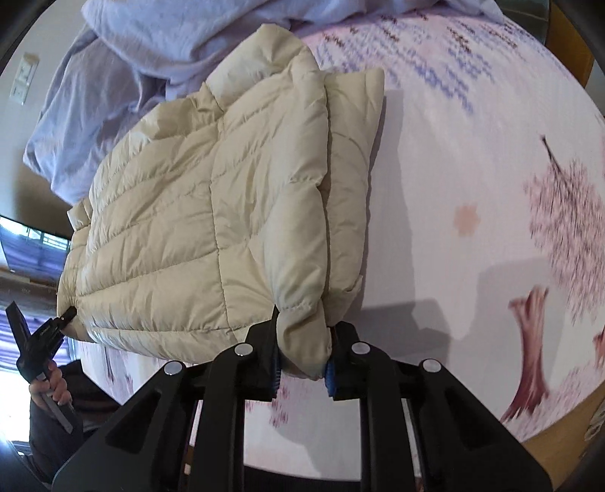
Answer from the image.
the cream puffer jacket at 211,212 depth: 15.0 centimeters
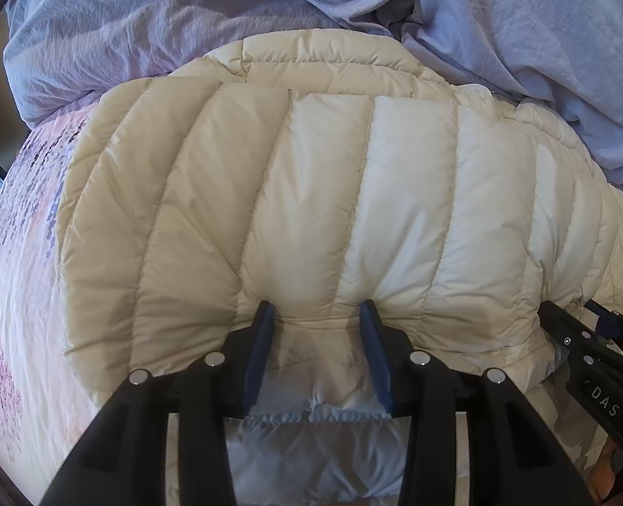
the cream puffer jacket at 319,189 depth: 10.9 centimeters
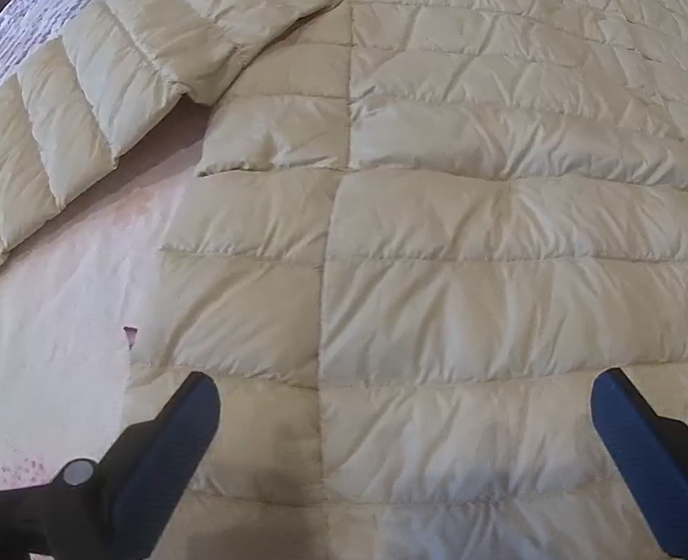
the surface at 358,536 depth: 14.9 centimeters
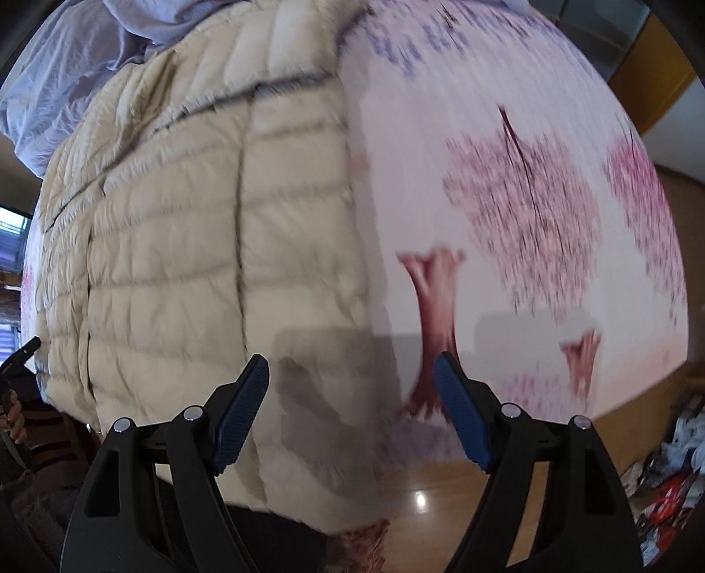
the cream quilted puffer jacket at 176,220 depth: 20.7 centimeters
